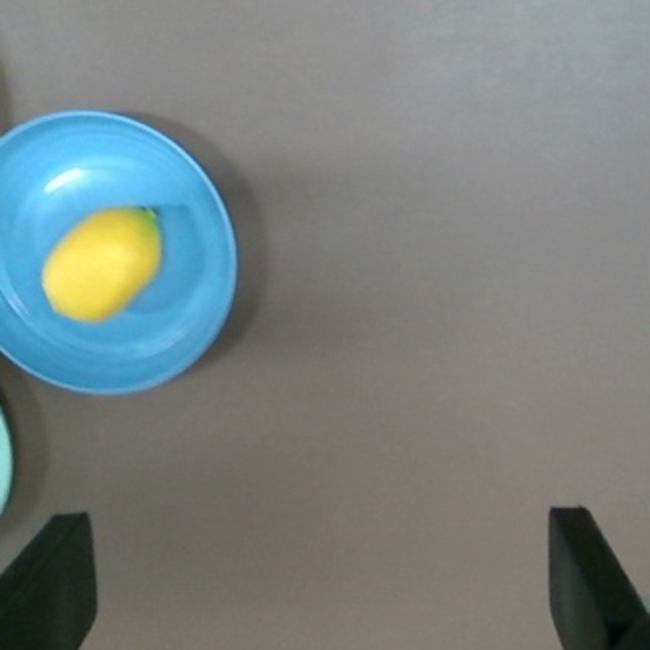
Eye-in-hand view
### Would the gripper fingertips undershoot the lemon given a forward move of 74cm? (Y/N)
N.

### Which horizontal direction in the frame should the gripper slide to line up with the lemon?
Left.

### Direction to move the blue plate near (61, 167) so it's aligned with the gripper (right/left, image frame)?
Right.

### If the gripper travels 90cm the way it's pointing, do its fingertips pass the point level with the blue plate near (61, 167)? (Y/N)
Y.

